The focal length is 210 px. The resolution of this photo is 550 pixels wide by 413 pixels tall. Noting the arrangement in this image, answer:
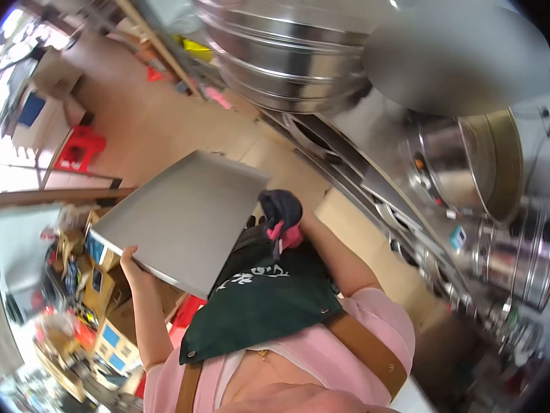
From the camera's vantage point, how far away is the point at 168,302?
3.221ft

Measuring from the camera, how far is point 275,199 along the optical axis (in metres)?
0.40

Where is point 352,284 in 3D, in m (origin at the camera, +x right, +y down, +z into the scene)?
(0.167, 0.163, 0.406)

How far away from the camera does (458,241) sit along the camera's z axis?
61.0 centimetres

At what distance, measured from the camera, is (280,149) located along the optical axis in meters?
1.30

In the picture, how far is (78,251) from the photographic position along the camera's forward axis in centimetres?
69.9

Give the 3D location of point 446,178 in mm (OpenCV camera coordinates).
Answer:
(503, -87, 459)

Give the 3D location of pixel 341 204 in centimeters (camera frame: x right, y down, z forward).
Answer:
(47.8, -1.6, 146.2)

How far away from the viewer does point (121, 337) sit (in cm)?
58.2

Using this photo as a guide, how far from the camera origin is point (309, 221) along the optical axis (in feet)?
1.38

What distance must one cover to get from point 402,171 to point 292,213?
523mm

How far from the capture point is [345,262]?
0.41m

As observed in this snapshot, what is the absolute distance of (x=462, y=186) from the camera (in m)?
0.44

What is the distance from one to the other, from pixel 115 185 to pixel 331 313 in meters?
1.60
